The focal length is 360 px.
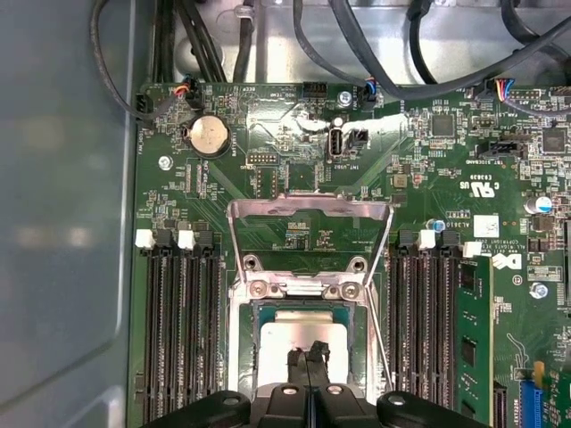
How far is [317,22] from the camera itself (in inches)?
8.10

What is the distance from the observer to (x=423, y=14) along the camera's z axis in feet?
0.644

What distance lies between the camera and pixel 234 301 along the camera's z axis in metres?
0.182

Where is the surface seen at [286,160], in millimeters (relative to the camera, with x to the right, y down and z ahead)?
(1, -31, 188)

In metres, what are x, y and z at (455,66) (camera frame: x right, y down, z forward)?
(0.099, -0.088, 0.202)

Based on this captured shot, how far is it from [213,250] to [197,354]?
0.184 feet

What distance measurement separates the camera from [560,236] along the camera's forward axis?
18.3cm

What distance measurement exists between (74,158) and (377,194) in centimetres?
14.1

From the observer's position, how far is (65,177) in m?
0.136

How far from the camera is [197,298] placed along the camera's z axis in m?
0.182

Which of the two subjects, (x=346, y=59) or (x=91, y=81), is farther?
(x=346, y=59)

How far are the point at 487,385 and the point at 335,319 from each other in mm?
71

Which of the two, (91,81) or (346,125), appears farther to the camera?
(346,125)

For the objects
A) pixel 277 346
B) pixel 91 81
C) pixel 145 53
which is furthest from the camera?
pixel 145 53

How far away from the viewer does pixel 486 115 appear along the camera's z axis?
18.7 centimetres

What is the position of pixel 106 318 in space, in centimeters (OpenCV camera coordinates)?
(-8.4, 4.7, 16.6)

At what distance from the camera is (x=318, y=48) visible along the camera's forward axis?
0.670 ft

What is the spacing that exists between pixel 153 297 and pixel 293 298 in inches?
2.85

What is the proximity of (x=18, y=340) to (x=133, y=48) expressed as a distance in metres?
0.150

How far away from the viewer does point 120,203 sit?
0.590 feet

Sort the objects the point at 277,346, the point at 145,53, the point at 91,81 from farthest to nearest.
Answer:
1. the point at 145,53
2. the point at 277,346
3. the point at 91,81

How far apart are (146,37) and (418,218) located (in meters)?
0.183
